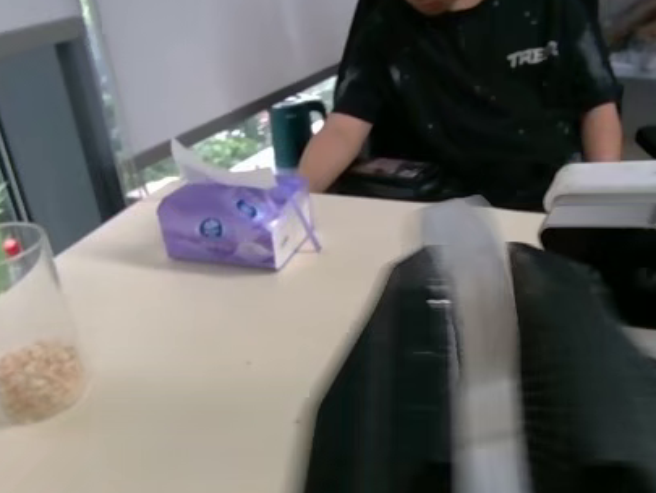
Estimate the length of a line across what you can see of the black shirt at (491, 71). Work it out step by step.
True size ≈ 41.5 cm
Edges: (381, 2), (579, 126)
Size in the image = √((579 - 381)² + (126 - 2)²) = 234 px
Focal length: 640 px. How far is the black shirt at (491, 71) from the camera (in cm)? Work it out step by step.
Depth = focal length × true size / size in the image = 640 × 41.5 / 234 = 113.5 cm
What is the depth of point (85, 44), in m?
0.91
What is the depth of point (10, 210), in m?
1.04
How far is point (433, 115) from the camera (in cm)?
111.3
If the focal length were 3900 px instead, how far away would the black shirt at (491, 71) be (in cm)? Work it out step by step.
Depth = focal length × true size / size in the image = 3900 × 41.5 / 234 = 691.7 cm
